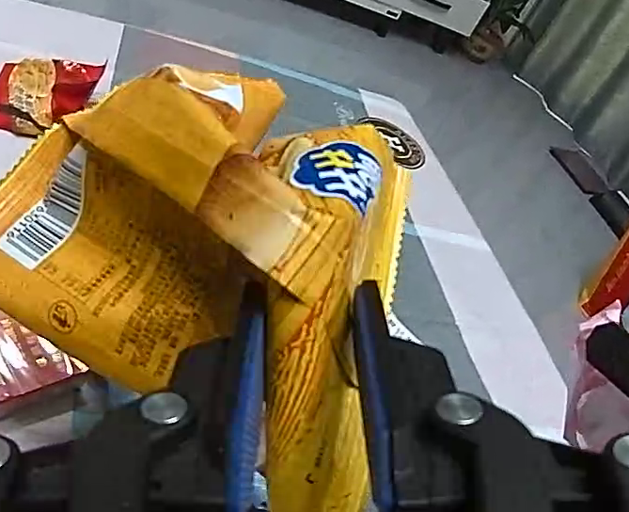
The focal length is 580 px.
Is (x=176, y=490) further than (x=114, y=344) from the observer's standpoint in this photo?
No

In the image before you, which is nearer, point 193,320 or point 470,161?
point 193,320

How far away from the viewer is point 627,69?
7.274ft

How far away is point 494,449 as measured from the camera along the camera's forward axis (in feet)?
0.24

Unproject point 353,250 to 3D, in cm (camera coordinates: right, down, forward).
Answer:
(0.9, -0.1, 12.6)

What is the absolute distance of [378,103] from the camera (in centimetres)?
65.9

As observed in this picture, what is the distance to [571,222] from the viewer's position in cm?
177.2

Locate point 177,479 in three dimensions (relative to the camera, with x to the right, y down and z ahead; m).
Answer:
(-0.018, 0.031, 0.073)

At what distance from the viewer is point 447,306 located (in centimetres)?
45.4

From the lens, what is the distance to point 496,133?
200.8 centimetres

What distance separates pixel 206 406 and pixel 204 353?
15 millimetres

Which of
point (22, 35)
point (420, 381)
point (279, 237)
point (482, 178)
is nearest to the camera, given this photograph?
point (420, 381)

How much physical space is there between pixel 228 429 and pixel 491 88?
98.39 inches

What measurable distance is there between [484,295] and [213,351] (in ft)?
1.39

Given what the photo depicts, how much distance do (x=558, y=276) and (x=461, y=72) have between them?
117.4 centimetres

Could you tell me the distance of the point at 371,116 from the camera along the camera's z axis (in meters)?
0.62

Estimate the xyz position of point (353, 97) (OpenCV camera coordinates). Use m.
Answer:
(0.044, -0.178, 0.636)

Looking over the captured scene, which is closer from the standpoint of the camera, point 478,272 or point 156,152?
point 156,152

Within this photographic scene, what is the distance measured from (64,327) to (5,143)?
282mm

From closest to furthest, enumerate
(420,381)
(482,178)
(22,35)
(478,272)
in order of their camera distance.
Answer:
(420,381) → (22,35) → (478,272) → (482,178)

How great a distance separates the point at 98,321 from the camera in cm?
12.5

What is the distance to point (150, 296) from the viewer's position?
0.417 ft

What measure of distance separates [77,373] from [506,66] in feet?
9.48
